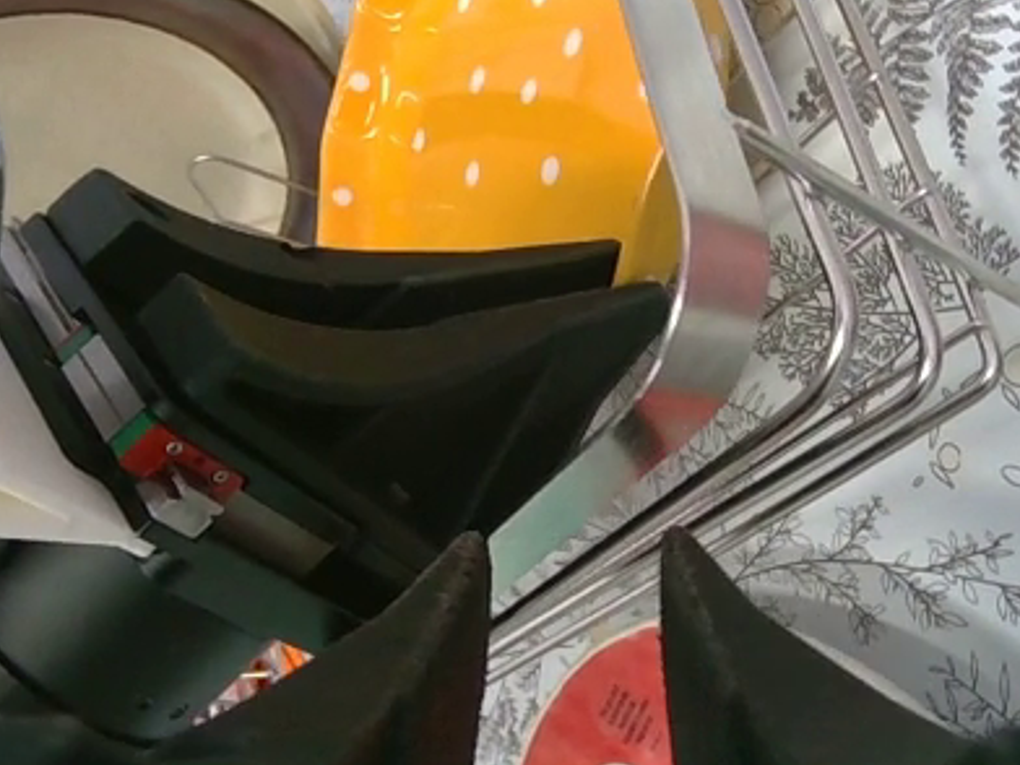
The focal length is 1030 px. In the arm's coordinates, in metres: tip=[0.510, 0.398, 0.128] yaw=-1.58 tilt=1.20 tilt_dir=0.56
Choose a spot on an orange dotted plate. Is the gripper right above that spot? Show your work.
Orange dotted plate: at (487, 115)
Where the gripper would land: (999, 521)
Offset right in the picture: about -0.144 m
Offset up in the picture: about 0.116 m
Picture right, in the arm's axes = (cos(yaw), sin(yaw)) = (cos(-1.58), sin(-1.58)) = (-0.009, -1.000)
Picture up, in the arm's axes = (-sin(yaw), cos(yaw)) = (1.000, -0.009)
Move = offset right * picture right + offset up * picture up = -0.144 * (-0.009, -1.000) + 0.116 * (1.000, -0.009) = (0.117, 0.143) m
Target = tip + move = (0.510, 0.398) + (0.117, 0.143) = (0.627, 0.541) m
Distance to move = sqrt(0.117^2 + 0.143^2) = 0.185 m
Lined up (within 0.02 m)? 0.185 >= 0.02, so no
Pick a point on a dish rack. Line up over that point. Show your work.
Dish rack: at (852, 415)
Where the gripper would land: (999, 521)
Offset right in the picture: about -0.036 m
Offset up in the picture: about 0.023 m
Picture right, in the arm's axes = (cos(yaw), sin(yaw)) = (cos(-1.58), sin(-1.58)) = (-0.009, -1.000)
Picture up, in the arm's axes = (-sin(yaw), cos(yaw)) = (1.000, -0.009)
Move = offset right * picture right + offset up * picture up = -0.036 * (-0.009, -1.000) + 0.023 * (1.000, -0.009) = (0.023, 0.036) m
Target = tip + move = (0.510, 0.398) + (0.023, 0.036) = (0.533, 0.434) m
Distance to move = sqrt(0.023^2 + 0.036^2) = 0.043 m
Already lined up (within 0.02 m)? 0.043 >= 0.02, so no
